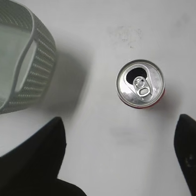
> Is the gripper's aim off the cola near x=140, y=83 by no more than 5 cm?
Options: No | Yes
Yes
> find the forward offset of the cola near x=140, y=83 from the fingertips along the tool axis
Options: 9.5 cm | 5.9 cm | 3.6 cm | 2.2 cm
9.5 cm
